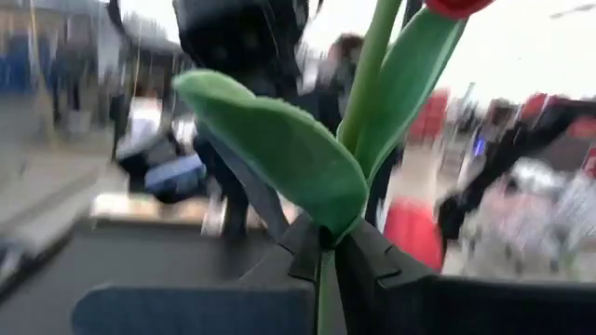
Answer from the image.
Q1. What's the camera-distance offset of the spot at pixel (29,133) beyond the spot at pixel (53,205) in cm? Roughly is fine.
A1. 182

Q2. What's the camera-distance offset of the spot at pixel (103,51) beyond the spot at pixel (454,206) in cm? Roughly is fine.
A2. 360

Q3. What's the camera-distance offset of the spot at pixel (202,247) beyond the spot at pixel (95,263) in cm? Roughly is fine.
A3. 11

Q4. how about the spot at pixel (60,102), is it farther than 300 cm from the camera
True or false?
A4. True

